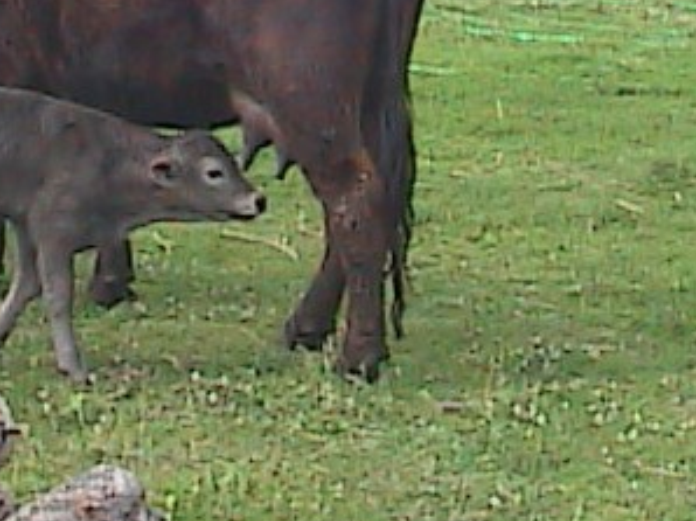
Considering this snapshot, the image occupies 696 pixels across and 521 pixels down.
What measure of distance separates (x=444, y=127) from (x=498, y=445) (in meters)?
5.74

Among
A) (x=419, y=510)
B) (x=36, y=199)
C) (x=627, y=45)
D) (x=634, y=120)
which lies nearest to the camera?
(x=419, y=510)

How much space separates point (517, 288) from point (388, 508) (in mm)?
2891

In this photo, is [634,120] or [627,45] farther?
[627,45]

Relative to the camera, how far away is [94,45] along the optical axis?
853 centimetres

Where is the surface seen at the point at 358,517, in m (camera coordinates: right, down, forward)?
(0.03, 0.64, 6.59)

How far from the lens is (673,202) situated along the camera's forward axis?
11085mm

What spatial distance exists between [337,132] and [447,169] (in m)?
3.92

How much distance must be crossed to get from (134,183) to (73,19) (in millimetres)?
856

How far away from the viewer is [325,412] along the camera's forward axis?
767 centimetres

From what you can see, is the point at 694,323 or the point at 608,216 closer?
the point at 694,323

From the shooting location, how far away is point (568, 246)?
1020cm

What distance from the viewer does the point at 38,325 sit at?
343 inches

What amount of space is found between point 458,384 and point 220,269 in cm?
196

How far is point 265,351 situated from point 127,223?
27.6 inches

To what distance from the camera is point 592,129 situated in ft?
42.2

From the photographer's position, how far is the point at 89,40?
8536 mm

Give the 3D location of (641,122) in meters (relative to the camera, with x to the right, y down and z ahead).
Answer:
(1.45, -0.68, 13.08)

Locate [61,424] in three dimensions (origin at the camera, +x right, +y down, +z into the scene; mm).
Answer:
(-805, 460, 7439)

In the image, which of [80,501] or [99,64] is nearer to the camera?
[80,501]

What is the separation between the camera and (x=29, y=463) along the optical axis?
22.9 ft

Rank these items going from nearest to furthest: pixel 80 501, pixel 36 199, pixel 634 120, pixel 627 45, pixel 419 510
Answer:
1. pixel 80 501
2. pixel 419 510
3. pixel 36 199
4. pixel 634 120
5. pixel 627 45

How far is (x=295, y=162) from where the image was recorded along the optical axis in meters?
8.06
